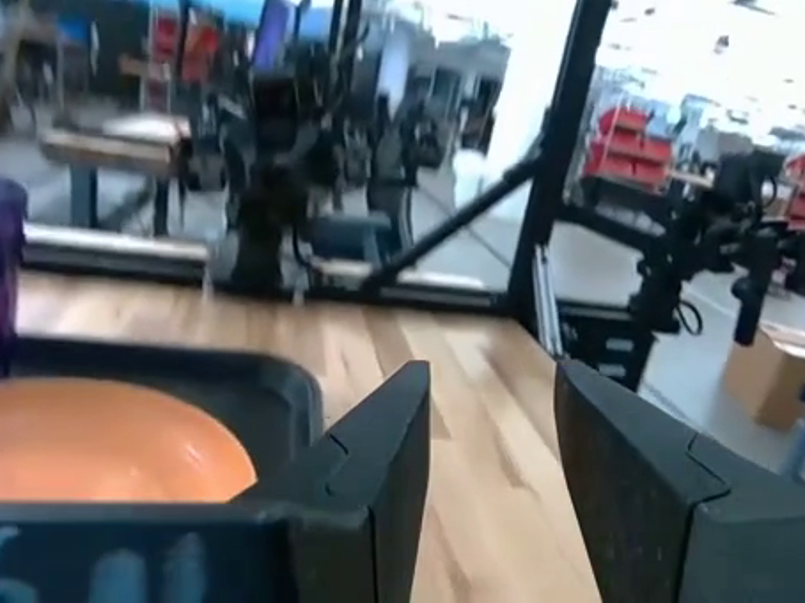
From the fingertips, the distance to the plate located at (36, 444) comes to 39.0 centimeters.
